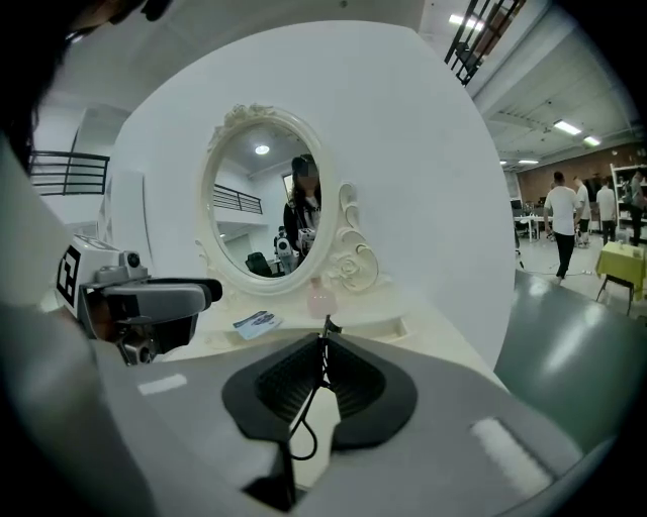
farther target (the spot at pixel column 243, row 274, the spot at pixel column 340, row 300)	The spot at pixel column 243, row 274
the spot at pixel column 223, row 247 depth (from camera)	532 mm
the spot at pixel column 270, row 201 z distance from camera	485 mm
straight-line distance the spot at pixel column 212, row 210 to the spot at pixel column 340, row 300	585 mm
